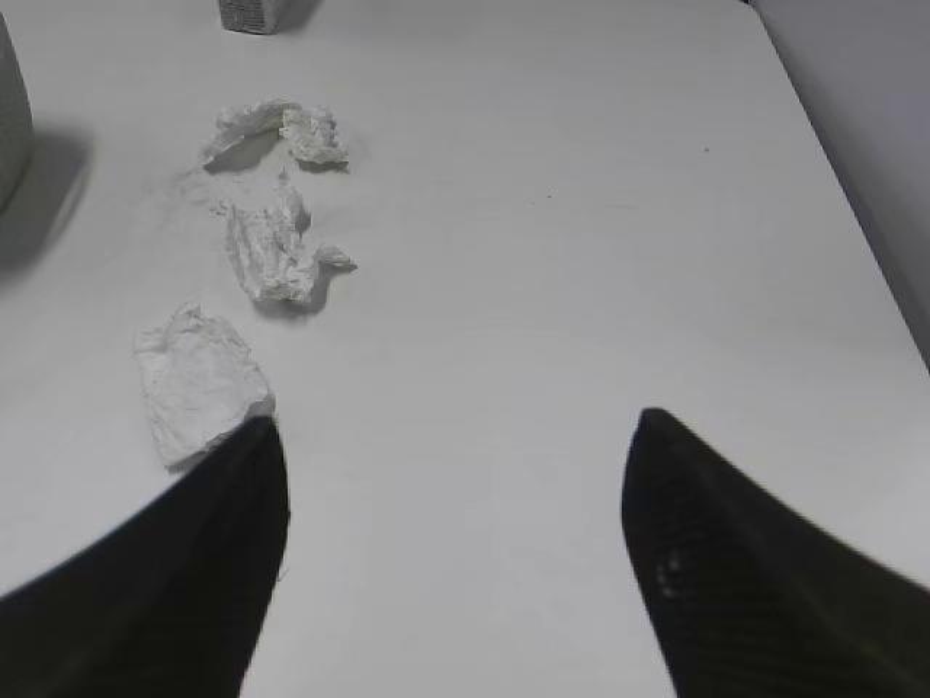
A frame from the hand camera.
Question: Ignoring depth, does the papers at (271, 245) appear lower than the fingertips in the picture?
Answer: No

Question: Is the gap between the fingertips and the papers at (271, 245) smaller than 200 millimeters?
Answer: No

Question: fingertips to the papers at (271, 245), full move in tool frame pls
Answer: Left by 102 millimeters, down by 54 millimeters, forward by 290 millimeters

